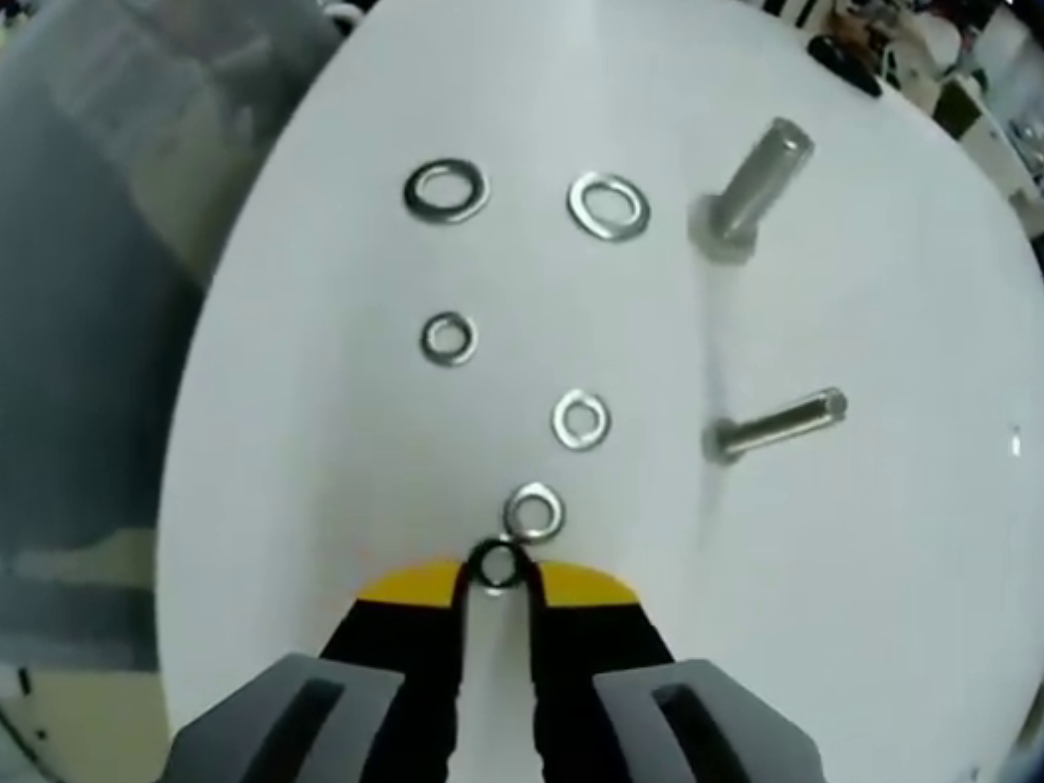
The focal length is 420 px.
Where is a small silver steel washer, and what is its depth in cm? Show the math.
Pixel: (443, 355)
Opposite edges: (421, 338), (477, 338)
Apparent size = 477 − 421 = 56 px
Physical size ≈ 1.9 cm
Distance = focal length × physical size ÷ apparent size = 420 × 1.9 ÷ 56 = 14.2 cm
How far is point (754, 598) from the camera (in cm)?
11.4
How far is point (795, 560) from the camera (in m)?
0.116
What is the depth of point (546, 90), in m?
0.180
